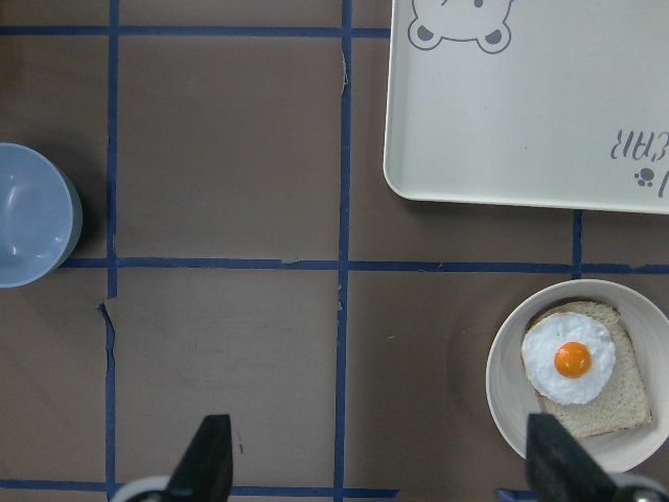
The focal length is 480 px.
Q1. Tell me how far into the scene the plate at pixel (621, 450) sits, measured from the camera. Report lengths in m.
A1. 0.486 m

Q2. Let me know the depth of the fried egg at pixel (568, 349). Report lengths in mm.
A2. 471 mm

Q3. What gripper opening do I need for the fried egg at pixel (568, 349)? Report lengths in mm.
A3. 90 mm

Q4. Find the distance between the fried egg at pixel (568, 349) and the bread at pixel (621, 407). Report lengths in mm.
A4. 85 mm

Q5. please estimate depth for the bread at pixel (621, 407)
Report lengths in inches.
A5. 19.0 in

